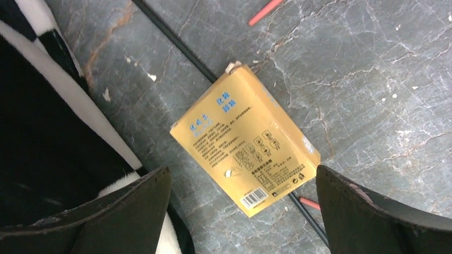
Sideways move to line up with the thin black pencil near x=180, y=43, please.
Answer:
4.7 centimetres to the left
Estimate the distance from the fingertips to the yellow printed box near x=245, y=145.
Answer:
2.4 centimetres
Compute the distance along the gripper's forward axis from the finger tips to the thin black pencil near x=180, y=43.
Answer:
9.9 centimetres
